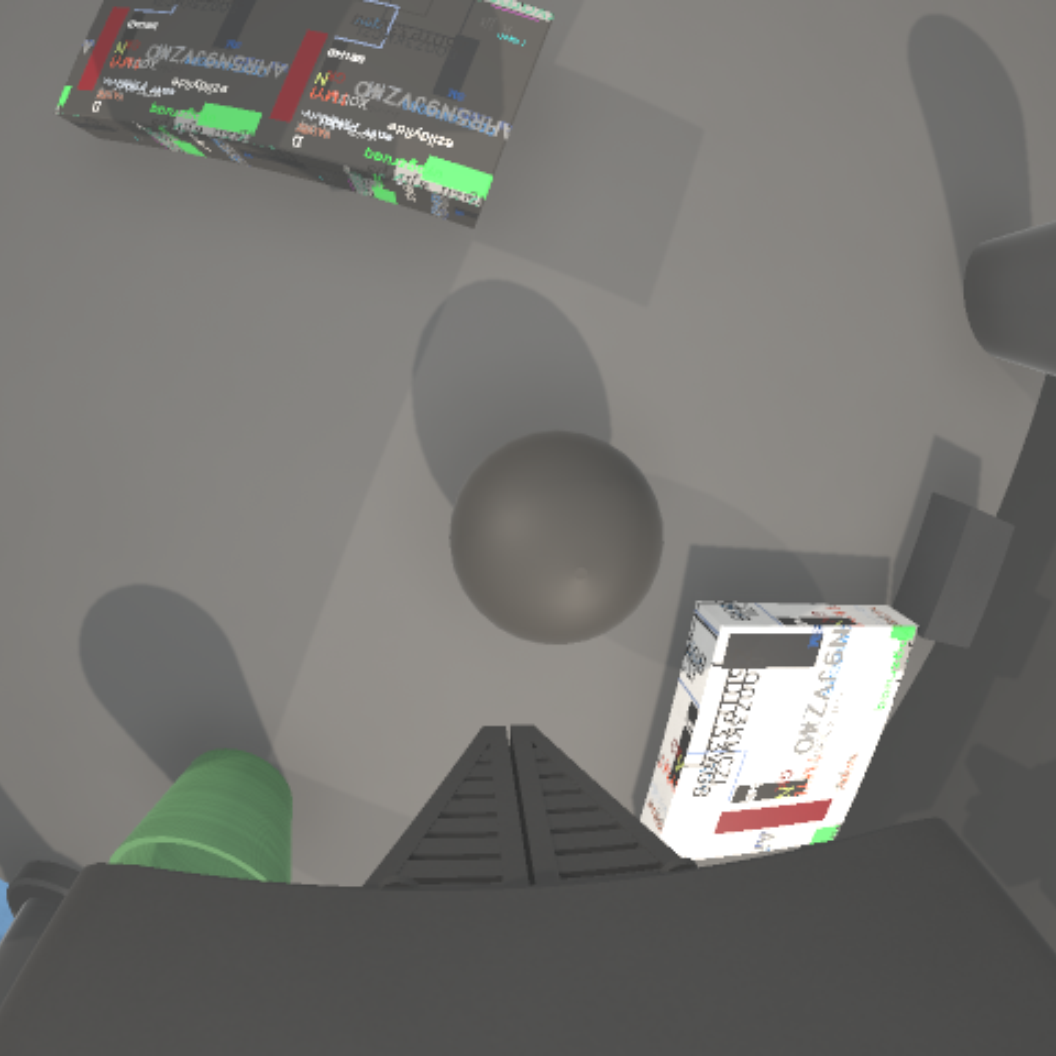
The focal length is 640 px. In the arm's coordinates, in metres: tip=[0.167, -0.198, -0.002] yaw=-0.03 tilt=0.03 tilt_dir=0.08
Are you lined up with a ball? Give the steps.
Ball: at (555, 537)
Going straight down, the gripper lands at: (476, 594)
Gap right in the picture ≈ 0.022 m
Gap up in the picture ≈ 0.024 m
Picture right, in the arm's axes = (cos(yaw), sin(yaw)) = (cos(-0.03), sin(-0.03)) = (1.000, -0.030)
Picture up, in the arm's axes = (-sin(yaw), cos(yaw)) = (0.030, 1.000)
Move = gap right × picture right + gap up × picture up = 0.022 × (1.000, -0.030) + 0.024 × (0.030, 1.000) = (0.023, 0.023) m
Target = tip + move = (0.167, -0.198) + (0.023, 0.023) = (0.190, -0.175) m
Distance to move = √(0.023² + 0.023²) = 0.033 m
Lined up (within 0.02 m)? 0.033 ≥ 0.02, so no
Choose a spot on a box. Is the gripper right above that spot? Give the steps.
Box: at (773, 724)
Going straight down, the gripper lands at: (476, 594)
Gap right in the picture ≈ 0.139 m
Gap up in the picture ≈ -0.082 m
Picture right, in the arm's axes = (cos(yaw), sin(yaw)) = (cos(-0.03), sin(-0.03)) = (1.000, -0.030)
Picture up, in the arm's axes = (-sin(yaw), cos(yaw)) = (0.030, 1.000)
Move = gap right × picture right + gap up × picture up = 0.139 × (1.000, -0.030) + (-0.082) × (0.030, 1.000) = (0.137, -0.086) m
Target = tip + move = (0.167, -0.198) + (0.137, -0.086) = (0.304, -0.284) m
Distance to move = √(0.137² + (-0.086)²) = 0.162 m
Lined up (within 0.02 m)? 0.162 ≥ 0.02, so no
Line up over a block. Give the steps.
Block: at (953, 570)
Going straight down, the gripper lands at: (476, 594)
Gap right in the picture ≈ 0.232 m
Gap up in the picture ≈ -0.013 m (measured in the arm's xy plane; from this camera angle, the point appears above the landing spot)
Picture right, in the arm's axes = (cos(yaw), sin(yaw)) = (cos(-0.03), sin(-0.03)) = (1.000, -0.030)
Picture up, in the arm's axes = (-sin(yaw), cos(yaw)) = (0.030, 1.000)
Move = gap right × picture right + gap up × picture up = 0.232 × (1.000, -0.030) + (-0.013) × (0.030, 1.000) = (0.232, -0.020) m
Target = tip + move = (0.167, -0.198) + (0.232, -0.020) = (0.399, -0.218) m
Distance to move = √(0.232² + (-0.020)²) = 0.233 m
Lined up to begin with (within 0.02 m)? 0.233 ≥ 0.02, so no
